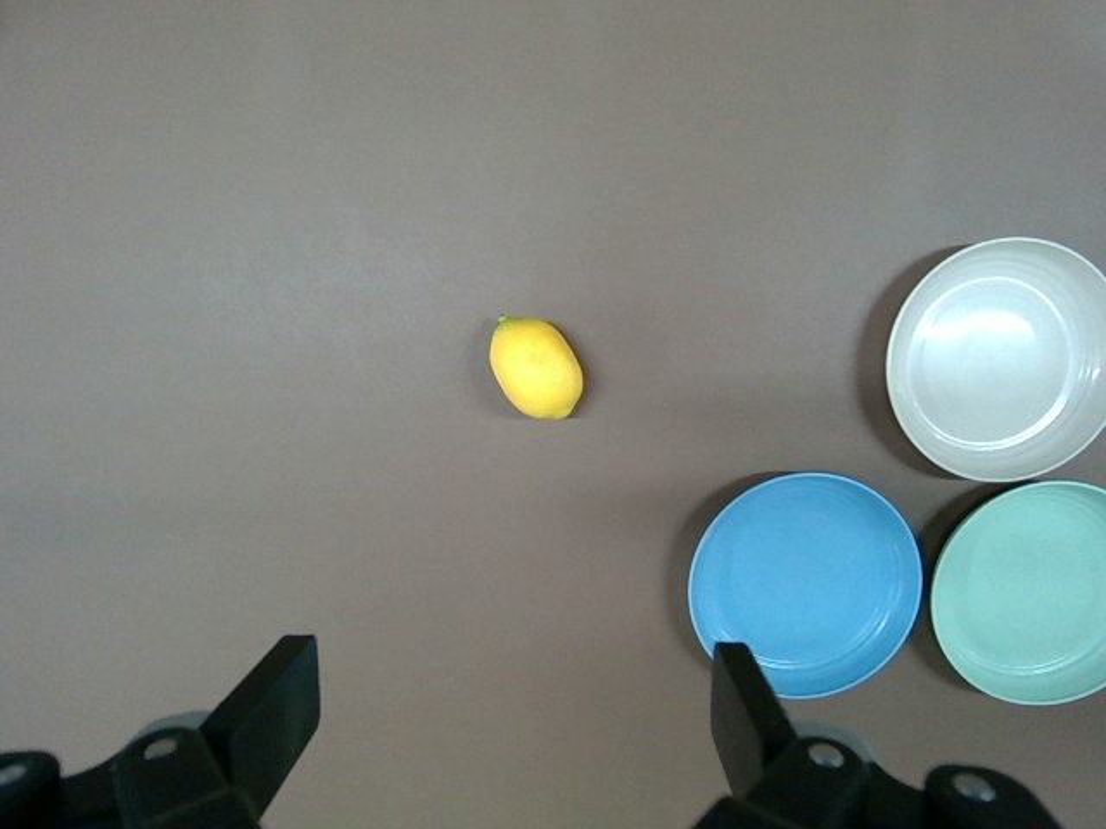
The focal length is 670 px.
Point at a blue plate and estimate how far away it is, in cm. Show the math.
Location: (807, 565)
Endpoints: (712, 524), (905, 640)
Size in pixels = sqrt((905 - 712)**2 + (640 - 524)**2) = 225 px
Actual size ~ 19.3 cm
Depth = focal length * actual size / size in pixels = 670 * 19.3 / 225 = 57.5 cm
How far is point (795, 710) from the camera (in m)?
0.598
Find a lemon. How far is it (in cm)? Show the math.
Location: (536, 367)
Endpoints: (535, 320), (535, 417)
Size in pixels = 417 - 320 = 97 px
Actual size ~ 7.4 cm
Depth = focal length * actual size / size in pixels = 670 * 7.4 / 97 = 51.1 cm
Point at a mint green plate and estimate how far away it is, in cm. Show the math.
Location: (1020, 582)
Endpoints: (1018, 489), (1018, 702)
Size in pixels = 702 - 489 = 213 px
Actual size ~ 18.8 cm
Depth = focal length * actual size / size in pixels = 670 * 18.8 / 213 = 59.1 cm
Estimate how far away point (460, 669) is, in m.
0.593
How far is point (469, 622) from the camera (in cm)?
58.8
